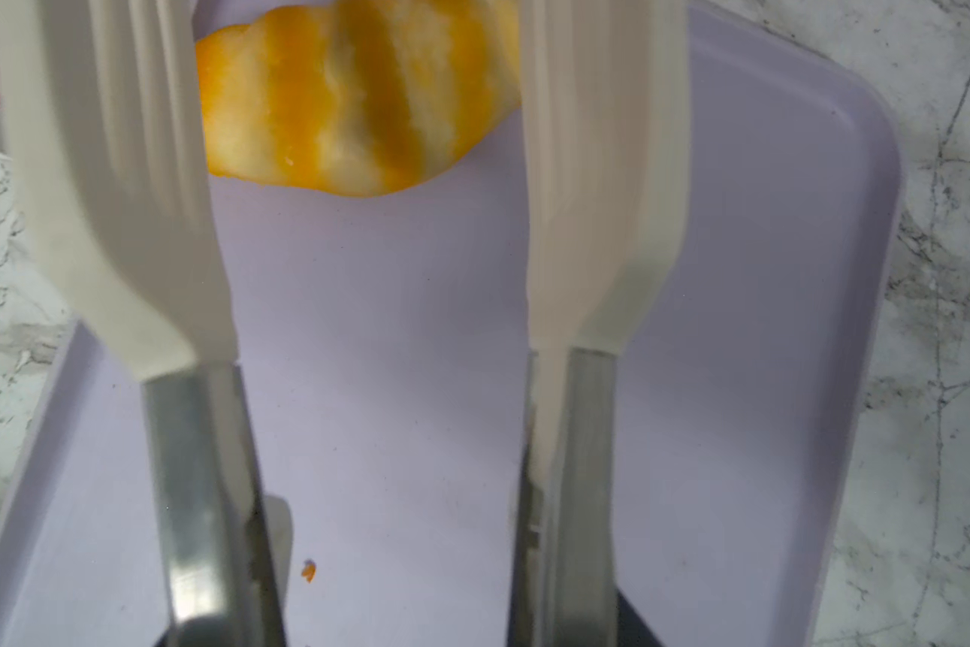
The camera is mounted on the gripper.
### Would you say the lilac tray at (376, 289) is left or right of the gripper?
Left, no doubt.

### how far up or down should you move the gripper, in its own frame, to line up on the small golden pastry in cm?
Around 6.4 centimetres up, I think.

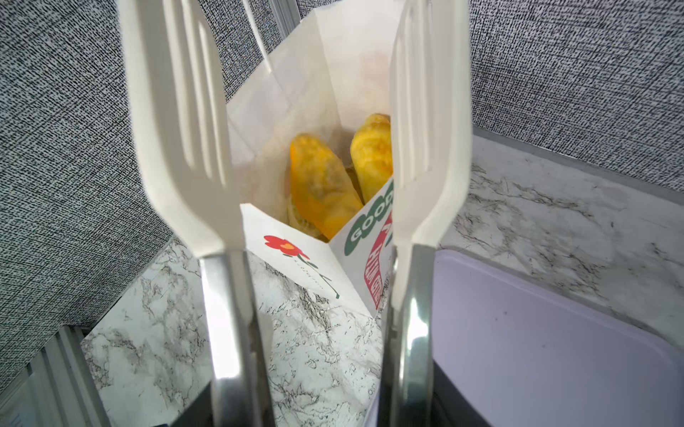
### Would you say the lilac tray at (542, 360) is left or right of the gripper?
Right, no doubt.

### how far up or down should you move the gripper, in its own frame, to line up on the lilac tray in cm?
Around 18.5 centimetres down, I think.

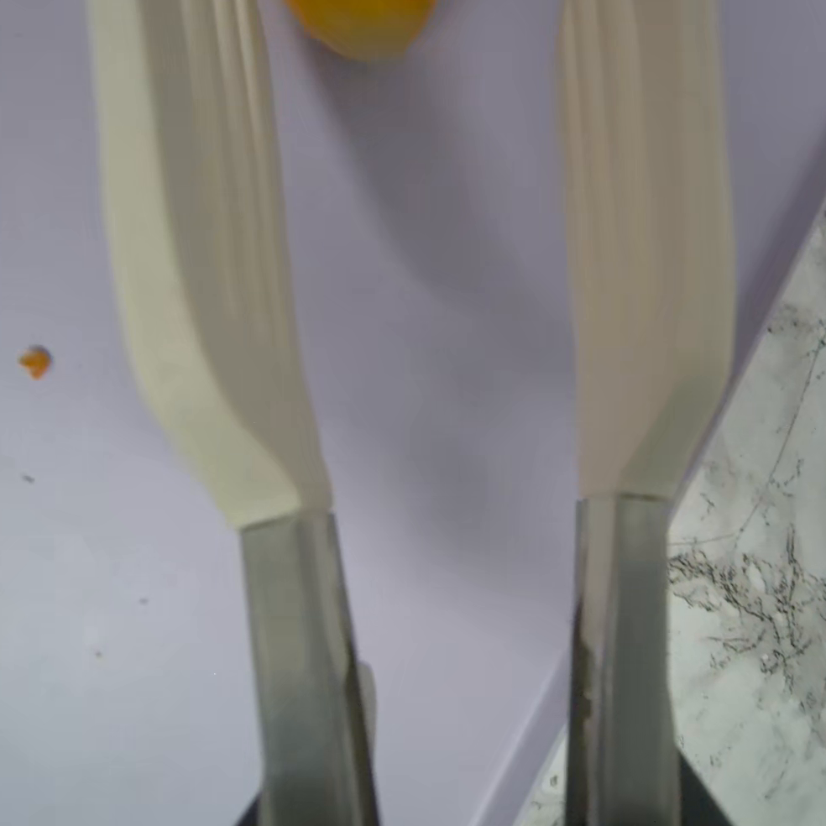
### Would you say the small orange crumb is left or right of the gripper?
Left, no doubt.

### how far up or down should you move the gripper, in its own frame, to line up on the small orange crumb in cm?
Around 4.4 centimetres up, I think.

